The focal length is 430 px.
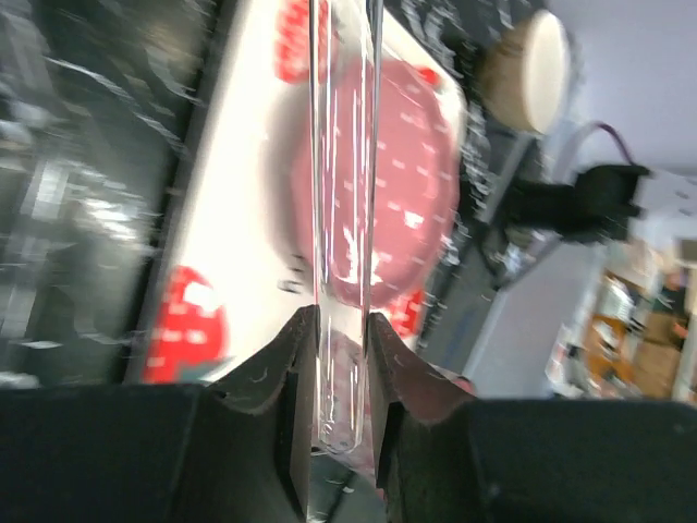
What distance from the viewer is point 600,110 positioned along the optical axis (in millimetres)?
744

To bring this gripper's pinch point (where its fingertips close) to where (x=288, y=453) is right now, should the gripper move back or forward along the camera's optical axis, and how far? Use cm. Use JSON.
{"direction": "back", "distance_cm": 8.5}

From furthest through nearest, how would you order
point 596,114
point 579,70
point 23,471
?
1. point 596,114
2. point 579,70
3. point 23,471

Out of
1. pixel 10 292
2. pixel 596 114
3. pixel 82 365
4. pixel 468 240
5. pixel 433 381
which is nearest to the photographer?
pixel 433 381

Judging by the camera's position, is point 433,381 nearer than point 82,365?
Yes

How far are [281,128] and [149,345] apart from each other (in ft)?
0.521

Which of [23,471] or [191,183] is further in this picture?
[191,183]

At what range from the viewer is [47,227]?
200 mm

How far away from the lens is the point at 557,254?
0.744 metres

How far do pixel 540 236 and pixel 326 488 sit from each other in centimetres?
49.0

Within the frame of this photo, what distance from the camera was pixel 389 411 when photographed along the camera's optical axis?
77 mm

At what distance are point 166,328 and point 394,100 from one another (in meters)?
0.245

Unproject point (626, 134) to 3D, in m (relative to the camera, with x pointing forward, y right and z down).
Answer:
(0.758, 0.499, -0.236)

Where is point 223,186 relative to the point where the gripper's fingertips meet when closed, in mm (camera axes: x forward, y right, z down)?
(108, -75, -67)

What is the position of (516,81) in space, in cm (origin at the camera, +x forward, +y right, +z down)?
(41.5, 16.4, -18.1)

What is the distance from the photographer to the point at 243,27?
0.241m

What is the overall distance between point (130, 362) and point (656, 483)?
25.7 cm

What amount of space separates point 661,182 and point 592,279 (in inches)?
22.25

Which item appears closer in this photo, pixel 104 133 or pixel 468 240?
pixel 104 133

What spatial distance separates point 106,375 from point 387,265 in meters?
0.228

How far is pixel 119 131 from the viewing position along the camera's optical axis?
8.53 inches

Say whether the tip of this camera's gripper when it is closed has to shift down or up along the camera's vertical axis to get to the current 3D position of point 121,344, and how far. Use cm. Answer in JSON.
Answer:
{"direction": "down", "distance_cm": 2.5}

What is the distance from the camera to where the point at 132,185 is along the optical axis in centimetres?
22.5

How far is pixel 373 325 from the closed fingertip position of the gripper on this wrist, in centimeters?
2.4

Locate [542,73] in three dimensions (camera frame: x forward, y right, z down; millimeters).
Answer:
(463, 212, -211)

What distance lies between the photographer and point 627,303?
2.527 meters

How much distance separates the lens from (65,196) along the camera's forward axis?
0.204m
